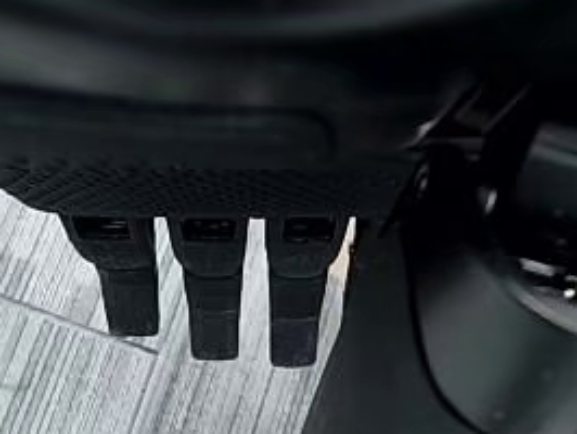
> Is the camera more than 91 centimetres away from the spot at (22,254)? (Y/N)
N
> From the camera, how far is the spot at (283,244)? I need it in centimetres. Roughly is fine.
14 centimetres
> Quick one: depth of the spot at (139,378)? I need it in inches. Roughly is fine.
24 inches
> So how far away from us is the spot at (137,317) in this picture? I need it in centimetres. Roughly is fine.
19 centimetres
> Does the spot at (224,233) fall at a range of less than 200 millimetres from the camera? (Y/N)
Y
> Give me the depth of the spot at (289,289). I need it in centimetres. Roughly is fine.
16 centimetres
